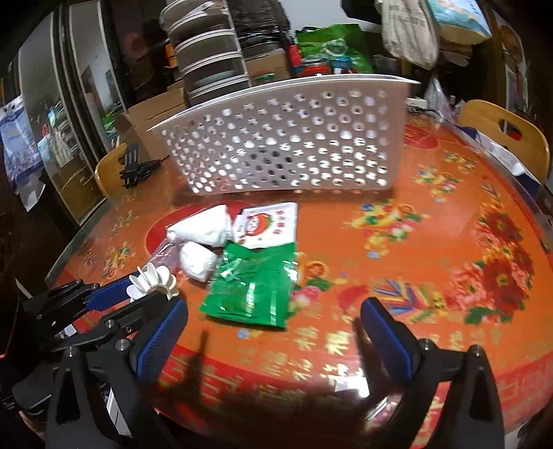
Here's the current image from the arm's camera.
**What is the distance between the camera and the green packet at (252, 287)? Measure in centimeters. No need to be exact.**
The camera is 14 cm from the green packet at (252, 287).

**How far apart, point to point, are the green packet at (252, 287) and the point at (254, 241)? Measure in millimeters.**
Close to 54 mm.

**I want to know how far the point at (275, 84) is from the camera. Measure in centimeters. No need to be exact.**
The depth is 30 cm.

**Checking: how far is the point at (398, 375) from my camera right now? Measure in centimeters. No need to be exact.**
Estimated at 6 cm.

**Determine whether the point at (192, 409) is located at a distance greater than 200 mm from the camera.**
no

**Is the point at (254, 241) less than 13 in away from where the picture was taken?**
yes

